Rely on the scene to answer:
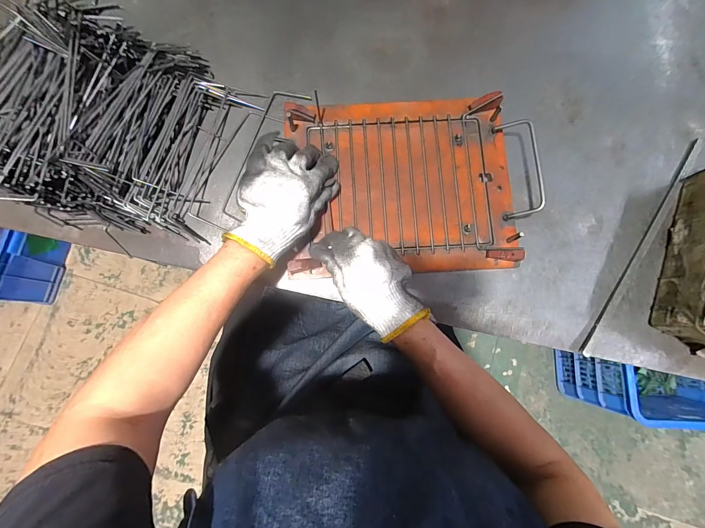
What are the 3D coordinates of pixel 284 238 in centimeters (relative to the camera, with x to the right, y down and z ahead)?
(-7.7, -2.8, 36.0)

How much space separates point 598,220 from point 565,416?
0.910 meters

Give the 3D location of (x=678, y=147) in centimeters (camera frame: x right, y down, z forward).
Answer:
(47.5, -17.0, 46.4)

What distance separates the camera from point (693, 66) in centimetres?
48.9

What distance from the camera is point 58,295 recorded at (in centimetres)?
113.9

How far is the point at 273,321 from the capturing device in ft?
1.867

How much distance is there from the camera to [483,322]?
0.424 metres

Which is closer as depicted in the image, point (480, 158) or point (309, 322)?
point (480, 158)

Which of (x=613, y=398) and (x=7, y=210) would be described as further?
(x=613, y=398)

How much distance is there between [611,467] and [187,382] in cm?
134.2

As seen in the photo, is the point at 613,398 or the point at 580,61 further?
the point at 613,398

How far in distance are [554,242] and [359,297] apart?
292 mm

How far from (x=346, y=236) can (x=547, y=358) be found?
105.1 cm

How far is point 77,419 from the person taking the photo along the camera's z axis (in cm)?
23.0

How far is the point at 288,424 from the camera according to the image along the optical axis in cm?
28.9

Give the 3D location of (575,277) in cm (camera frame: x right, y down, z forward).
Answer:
(30.1, 1.8, 42.9)

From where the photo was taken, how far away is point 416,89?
476mm

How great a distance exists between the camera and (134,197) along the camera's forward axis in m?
0.420

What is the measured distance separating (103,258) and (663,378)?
1.958 metres

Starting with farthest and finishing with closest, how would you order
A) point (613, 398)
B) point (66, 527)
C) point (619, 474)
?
point (619, 474), point (613, 398), point (66, 527)

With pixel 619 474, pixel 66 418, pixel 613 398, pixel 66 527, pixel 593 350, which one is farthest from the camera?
pixel 619 474

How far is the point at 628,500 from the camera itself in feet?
3.263

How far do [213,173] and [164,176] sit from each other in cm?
6.3
